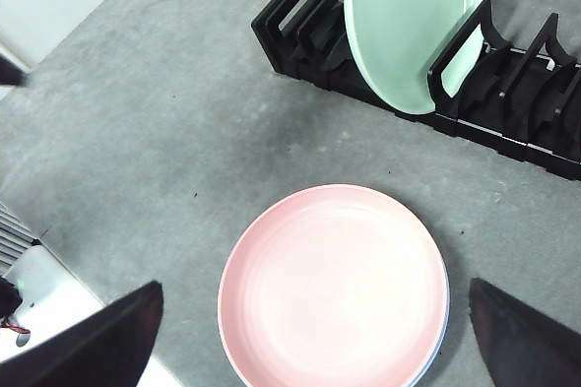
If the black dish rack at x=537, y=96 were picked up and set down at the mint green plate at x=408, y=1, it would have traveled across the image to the left.
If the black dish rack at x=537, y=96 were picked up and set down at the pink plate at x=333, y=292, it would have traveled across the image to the left.
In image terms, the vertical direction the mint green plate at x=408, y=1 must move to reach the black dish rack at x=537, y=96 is down.
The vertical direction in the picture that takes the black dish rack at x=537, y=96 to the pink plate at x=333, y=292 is down.
